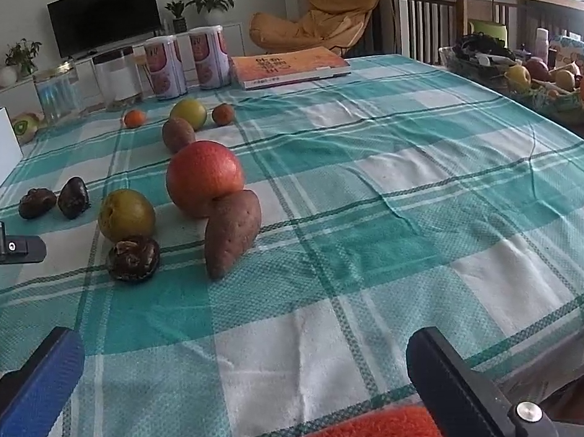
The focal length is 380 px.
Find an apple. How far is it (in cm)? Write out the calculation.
Pixel: (204, 172)
Edge pixels: (171, 200), (232, 153)
Apparent size = sqrt((232 - 171)^2 + (200 - 153)^2) = 77 px
Real size ≈ 6.6 cm
Distance = focal length * real size / apparent size = 380 * 6.6 / 77 = 32.6 cm
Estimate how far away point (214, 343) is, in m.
0.227
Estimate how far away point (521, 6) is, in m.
2.168
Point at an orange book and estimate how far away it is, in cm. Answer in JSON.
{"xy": [315, 63], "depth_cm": 67.8}
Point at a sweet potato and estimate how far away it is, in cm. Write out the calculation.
Pixel: (235, 220)
Edge pixels: (206, 227), (253, 242)
Apparent size = sqrt((253 - 206)^2 + (242 - 227)^2) = 49 px
Real size ≈ 3.7 cm
Distance = focal length * real size / apparent size = 380 * 3.7 / 49 = 28.7 cm
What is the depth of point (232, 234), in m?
0.274
